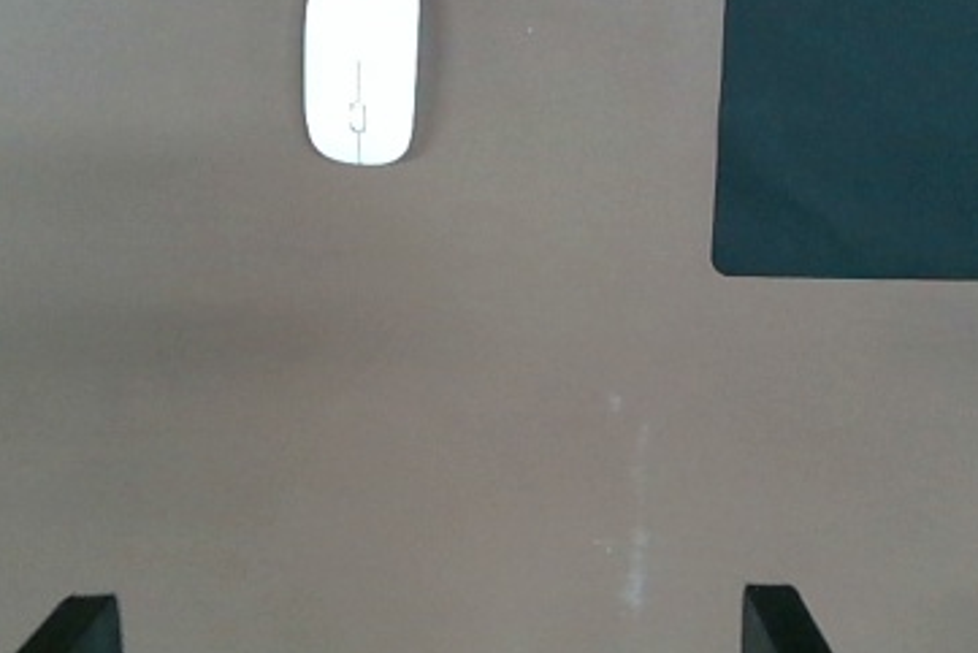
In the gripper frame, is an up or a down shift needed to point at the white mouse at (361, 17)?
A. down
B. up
B
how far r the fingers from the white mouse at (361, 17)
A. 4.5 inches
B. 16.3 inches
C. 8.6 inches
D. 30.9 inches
B
